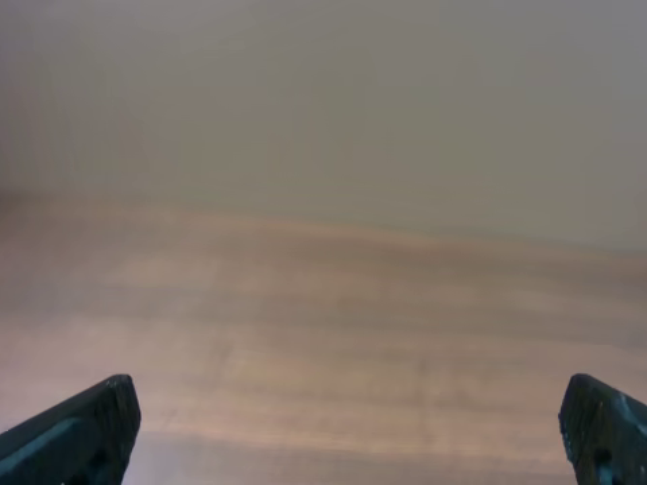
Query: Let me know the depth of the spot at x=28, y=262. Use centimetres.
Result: Its depth is about 49.0 cm.
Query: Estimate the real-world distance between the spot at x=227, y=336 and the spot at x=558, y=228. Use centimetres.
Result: I'd say 50.8 cm.
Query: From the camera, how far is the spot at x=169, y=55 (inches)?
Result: 22.0 in, roughly.
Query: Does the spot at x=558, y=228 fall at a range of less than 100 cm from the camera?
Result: Yes.
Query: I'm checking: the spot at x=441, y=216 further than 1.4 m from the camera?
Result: No.
